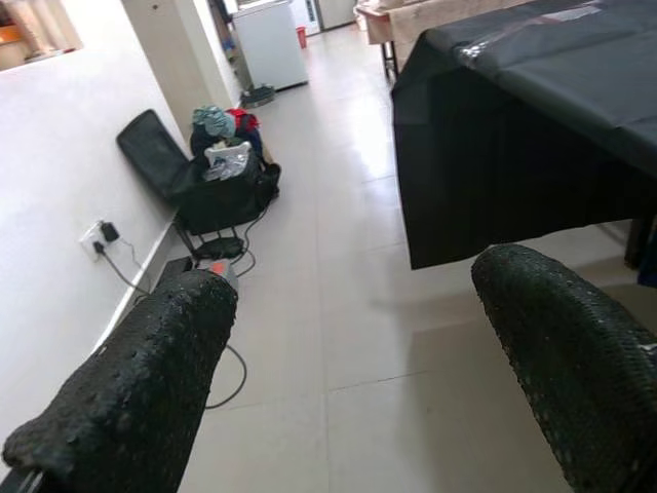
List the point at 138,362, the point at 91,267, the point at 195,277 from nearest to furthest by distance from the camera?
the point at 138,362 < the point at 195,277 < the point at 91,267

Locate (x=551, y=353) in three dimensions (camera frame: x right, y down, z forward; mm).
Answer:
(39, 19, 73)

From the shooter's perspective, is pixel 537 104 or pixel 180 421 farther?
pixel 537 104

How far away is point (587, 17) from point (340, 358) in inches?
31.11

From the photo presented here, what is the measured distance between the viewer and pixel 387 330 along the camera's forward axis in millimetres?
1030

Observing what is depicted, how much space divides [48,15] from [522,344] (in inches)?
67.02

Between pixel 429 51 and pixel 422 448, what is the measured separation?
0.712 m

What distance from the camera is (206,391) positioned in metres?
0.086

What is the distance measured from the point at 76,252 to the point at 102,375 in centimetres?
128.8

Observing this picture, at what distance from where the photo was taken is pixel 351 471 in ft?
2.603

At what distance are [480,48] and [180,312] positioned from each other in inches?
20.77

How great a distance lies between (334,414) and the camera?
2.904ft

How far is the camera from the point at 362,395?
90.2cm

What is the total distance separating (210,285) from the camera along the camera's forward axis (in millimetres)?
92

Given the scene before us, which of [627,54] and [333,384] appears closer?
[627,54]

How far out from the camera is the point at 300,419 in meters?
0.898

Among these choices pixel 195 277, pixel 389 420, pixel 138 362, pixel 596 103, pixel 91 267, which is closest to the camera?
pixel 138 362

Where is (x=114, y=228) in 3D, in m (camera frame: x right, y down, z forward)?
(-0.680, -0.051, 1.319)

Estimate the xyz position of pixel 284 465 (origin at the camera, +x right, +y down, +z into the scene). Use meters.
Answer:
(-0.091, 0.439, 0.831)

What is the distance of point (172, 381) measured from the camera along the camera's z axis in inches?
2.71

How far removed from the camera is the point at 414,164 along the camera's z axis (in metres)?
0.828

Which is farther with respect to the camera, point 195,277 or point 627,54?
point 627,54
